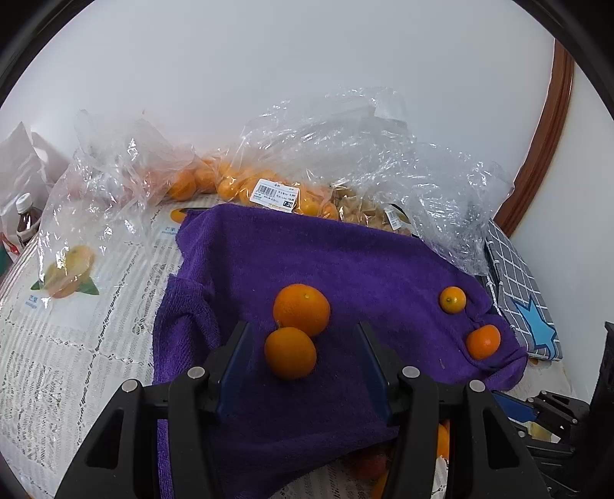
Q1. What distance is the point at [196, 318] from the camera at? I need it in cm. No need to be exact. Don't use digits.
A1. twelve centimetres

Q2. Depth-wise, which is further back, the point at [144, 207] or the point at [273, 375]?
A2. the point at [144, 207]

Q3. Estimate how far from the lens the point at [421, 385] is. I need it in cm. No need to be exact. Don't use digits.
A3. seven centimetres

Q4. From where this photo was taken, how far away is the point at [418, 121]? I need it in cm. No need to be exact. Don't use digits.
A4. thirty-four centimetres

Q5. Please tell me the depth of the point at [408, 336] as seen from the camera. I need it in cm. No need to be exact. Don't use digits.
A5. twenty centimetres

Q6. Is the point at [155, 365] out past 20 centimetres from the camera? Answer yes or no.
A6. no

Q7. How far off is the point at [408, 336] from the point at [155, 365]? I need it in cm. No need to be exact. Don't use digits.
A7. twenty centimetres

